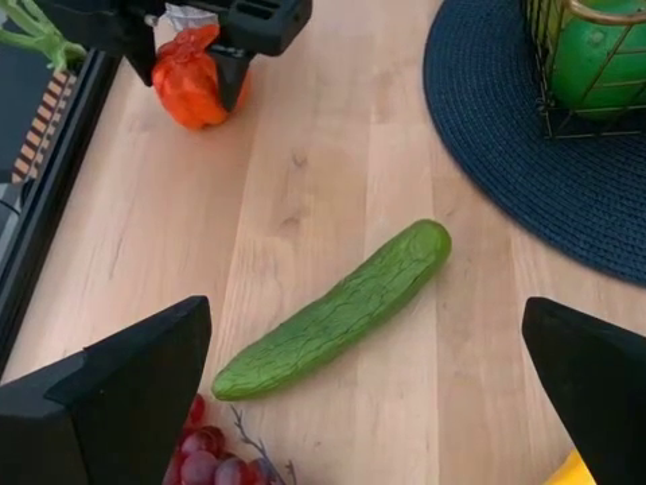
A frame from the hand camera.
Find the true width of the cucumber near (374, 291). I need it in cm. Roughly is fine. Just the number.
3
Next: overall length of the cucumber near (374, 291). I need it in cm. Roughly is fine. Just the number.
16
